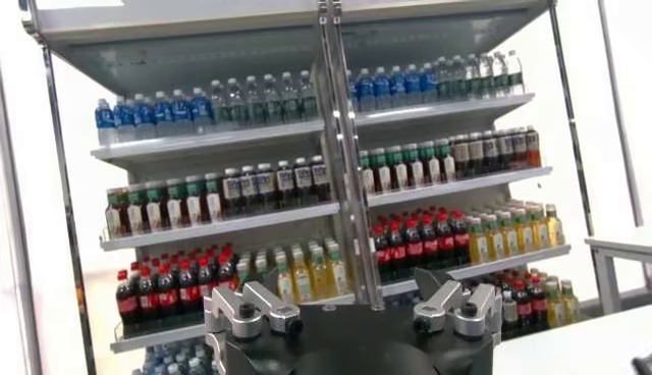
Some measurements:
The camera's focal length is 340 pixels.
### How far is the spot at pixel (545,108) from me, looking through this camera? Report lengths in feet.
6.8

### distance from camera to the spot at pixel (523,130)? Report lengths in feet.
4.9

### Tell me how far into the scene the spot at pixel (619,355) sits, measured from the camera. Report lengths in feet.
1.8

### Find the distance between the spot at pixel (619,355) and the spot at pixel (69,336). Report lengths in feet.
7.2

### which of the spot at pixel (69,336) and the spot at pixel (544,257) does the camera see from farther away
spot at pixel (69,336)

